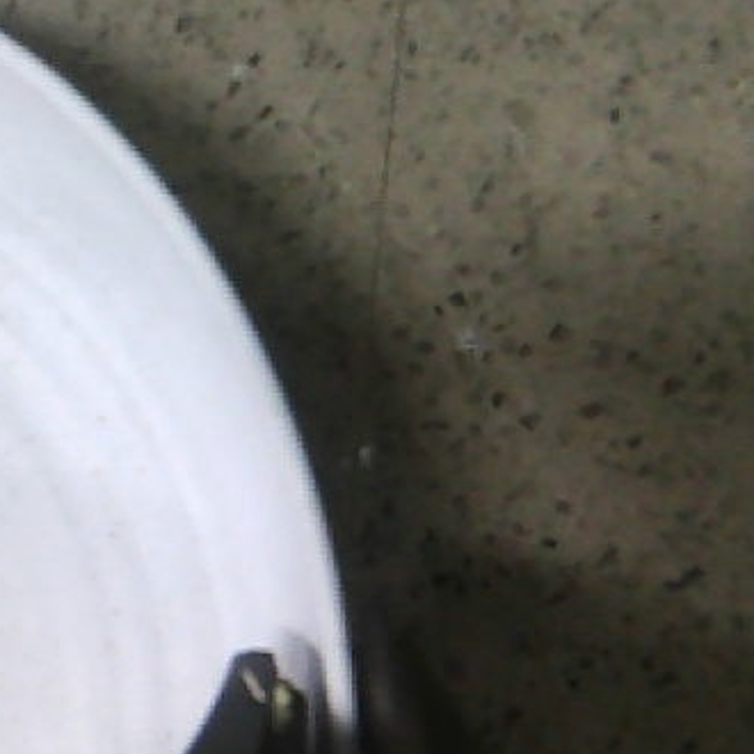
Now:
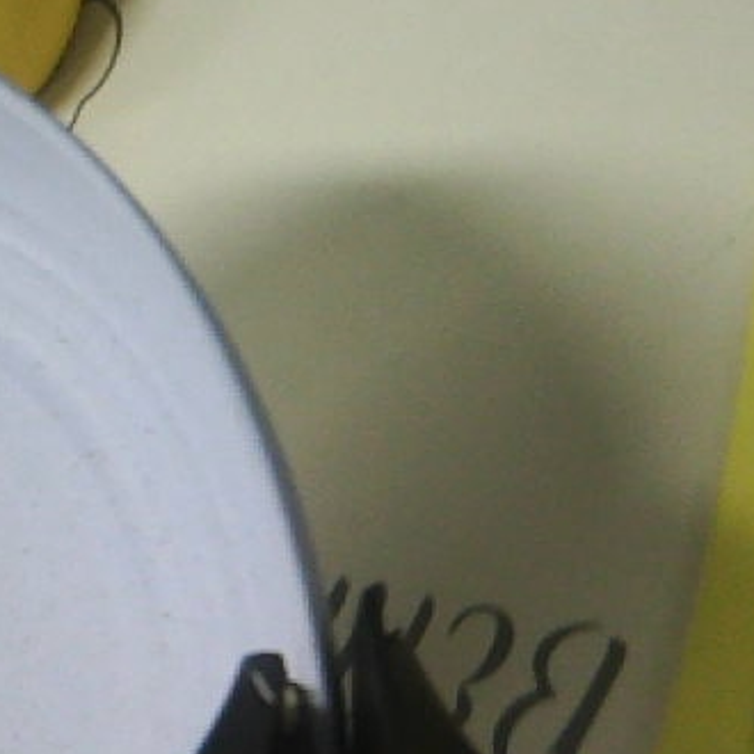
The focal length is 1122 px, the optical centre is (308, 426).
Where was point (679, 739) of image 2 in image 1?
out of view
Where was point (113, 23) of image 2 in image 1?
out of view
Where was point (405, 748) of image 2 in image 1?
on the gripper
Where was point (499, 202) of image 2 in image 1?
out of view
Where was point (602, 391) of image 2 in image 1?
out of view
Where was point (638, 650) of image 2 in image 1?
out of view
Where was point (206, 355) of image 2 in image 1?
moved
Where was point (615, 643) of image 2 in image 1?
out of view
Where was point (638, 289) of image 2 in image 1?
out of view
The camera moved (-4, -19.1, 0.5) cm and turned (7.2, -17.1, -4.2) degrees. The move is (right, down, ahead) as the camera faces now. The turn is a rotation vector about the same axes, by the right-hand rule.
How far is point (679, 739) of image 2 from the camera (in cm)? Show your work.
Match in image 1: out of view, so can't triangulate
Estimated depth ≈ 19.8 cm
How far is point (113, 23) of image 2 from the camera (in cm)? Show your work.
Match in image 1: out of view, so can't triangulate
Estimated depth ≈ 34.2 cm
